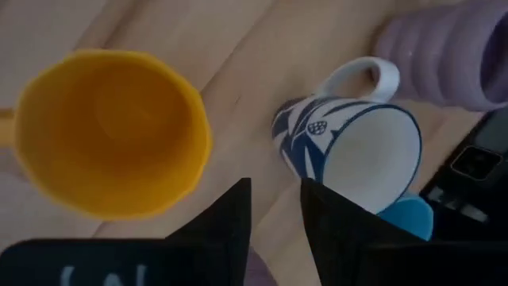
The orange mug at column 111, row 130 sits 0.163m from the gripper's fingertips.
